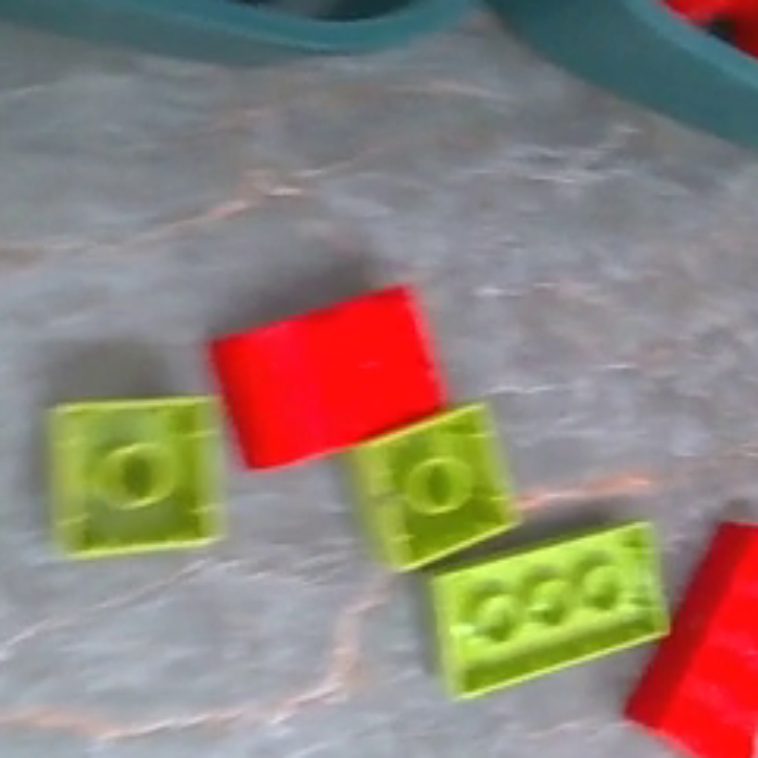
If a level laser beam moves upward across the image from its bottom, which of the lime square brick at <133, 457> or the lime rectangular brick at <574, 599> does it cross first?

the lime rectangular brick

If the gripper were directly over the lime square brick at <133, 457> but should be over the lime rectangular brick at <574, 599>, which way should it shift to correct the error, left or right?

right

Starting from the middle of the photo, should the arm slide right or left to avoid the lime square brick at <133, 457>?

right

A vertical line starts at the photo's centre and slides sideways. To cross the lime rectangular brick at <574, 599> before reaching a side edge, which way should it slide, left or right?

right

